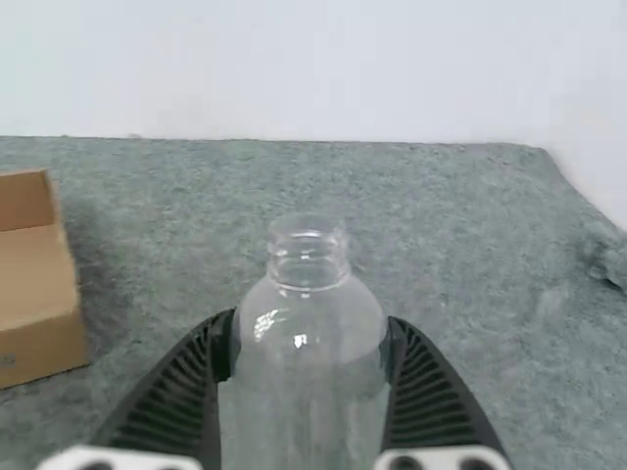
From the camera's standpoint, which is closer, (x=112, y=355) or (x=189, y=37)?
(x=112, y=355)

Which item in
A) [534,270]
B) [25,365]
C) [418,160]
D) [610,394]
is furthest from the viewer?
[418,160]

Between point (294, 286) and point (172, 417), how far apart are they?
0.043 meters

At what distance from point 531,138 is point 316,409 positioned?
2.100 ft

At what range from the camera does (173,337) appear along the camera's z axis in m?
0.314

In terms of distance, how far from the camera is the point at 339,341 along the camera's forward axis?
113 mm

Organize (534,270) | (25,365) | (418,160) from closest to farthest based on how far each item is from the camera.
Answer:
(25,365), (534,270), (418,160)

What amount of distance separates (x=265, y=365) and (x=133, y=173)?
39.0 cm

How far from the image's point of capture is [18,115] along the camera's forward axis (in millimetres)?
450

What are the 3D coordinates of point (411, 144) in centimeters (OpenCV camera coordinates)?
(12.0, -12.3, 59.3)

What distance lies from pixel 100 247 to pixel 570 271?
43.5cm

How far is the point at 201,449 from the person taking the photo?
0.273 ft

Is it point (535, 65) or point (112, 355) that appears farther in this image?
point (535, 65)

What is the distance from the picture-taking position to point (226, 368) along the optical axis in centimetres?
11.8

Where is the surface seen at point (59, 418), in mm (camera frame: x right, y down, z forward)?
(-156, 108, 262)

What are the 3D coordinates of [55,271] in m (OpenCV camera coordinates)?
(-0.203, 0.027, 0.336)

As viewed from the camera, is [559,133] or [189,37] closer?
[189,37]

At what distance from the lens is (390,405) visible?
94mm

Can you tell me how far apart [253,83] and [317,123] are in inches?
3.71

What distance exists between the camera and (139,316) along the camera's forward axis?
12.73 inches

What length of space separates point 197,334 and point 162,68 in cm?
42.0

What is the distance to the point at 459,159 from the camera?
0.580 meters

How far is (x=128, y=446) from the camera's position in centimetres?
7.8
